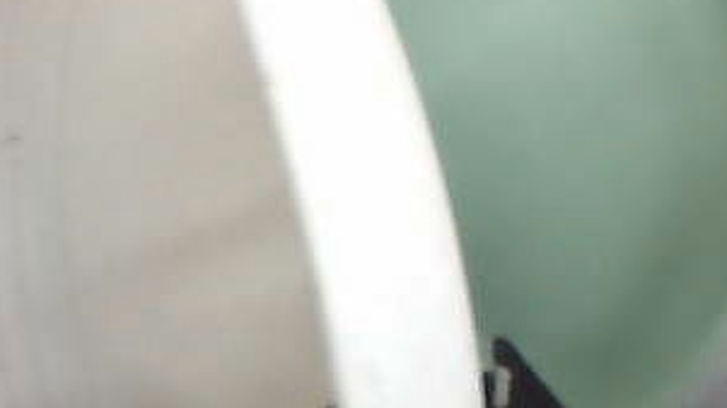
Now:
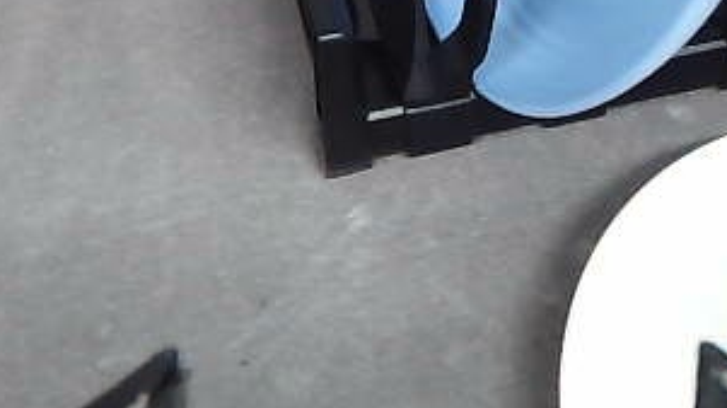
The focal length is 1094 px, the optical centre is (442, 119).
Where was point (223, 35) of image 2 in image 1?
out of view
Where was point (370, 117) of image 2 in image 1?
out of view
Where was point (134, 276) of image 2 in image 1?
out of view
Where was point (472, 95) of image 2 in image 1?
out of view
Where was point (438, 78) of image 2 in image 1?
out of view
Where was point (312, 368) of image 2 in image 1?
out of view
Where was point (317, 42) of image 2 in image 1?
out of view
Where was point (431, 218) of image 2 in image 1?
out of view
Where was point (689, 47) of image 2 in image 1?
out of view
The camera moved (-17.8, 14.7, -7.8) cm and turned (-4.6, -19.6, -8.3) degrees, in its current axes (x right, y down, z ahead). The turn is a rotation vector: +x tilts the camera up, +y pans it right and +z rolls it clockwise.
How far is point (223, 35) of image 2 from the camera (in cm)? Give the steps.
Same point in image 1: out of view, so can't triangulate
Depth by eye ≈ 40.9 cm
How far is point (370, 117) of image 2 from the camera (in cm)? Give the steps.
Same point in image 1: out of view, so can't triangulate
Depth by eye ≈ 36.8 cm
